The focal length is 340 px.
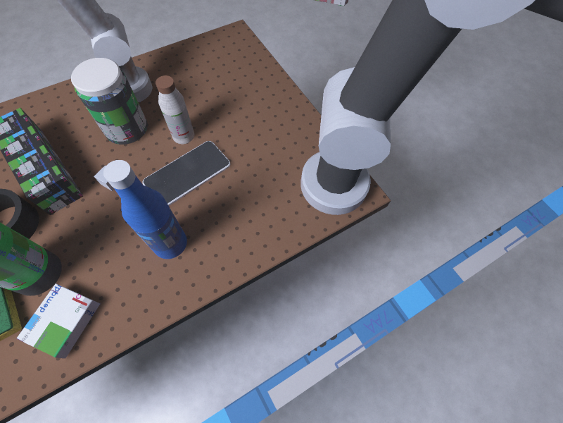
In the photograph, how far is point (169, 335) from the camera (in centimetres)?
119.9

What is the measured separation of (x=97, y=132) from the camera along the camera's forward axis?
2.297 feet

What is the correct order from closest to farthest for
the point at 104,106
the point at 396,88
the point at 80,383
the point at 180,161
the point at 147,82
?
the point at 396,88, the point at 104,106, the point at 180,161, the point at 147,82, the point at 80,383

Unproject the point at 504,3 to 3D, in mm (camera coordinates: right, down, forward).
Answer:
(182, -169, 277)

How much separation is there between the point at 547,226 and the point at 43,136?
178.2cm

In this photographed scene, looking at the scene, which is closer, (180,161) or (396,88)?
(396,88)

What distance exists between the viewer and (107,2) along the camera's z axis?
1998mm

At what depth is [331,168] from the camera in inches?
21.73

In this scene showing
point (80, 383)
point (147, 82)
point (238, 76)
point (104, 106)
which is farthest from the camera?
point (80, 383)

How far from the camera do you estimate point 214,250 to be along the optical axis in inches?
23.43

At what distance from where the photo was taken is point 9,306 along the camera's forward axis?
52.6 cm

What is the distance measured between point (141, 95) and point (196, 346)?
85.4 centimetres

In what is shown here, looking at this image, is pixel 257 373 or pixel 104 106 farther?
pixel 257 373

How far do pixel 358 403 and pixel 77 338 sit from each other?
0.939 metres

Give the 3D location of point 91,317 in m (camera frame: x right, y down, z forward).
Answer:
(-0.301, 0.168, 0.538)

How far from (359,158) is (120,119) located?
0.441 meters

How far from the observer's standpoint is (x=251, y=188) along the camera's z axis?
2.140 feet

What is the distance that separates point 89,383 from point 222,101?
102.9cm

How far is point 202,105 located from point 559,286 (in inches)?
58.15

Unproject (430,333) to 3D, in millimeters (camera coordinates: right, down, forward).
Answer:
(539, 440, 1230)

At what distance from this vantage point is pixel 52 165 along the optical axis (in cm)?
58.3

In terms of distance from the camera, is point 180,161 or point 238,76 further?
point 238,76

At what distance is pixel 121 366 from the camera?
3.780 ft
